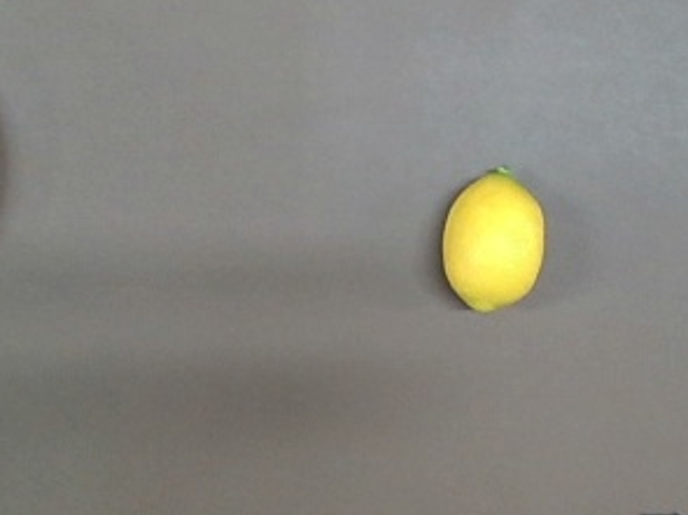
- The lemon located at (493, 222) — depth?
A: 558 mm
B: 287 mm
- A
- Would you mind estimating how wide the lemon located at (493, 222) is?
A: 61 mm
B: 113 mm
C: 210 mm
D: 33 mm
- A
- Measure the lemon located at (493, 222) for me, longest side.
A: 87 mm
B: 51 mm
- A
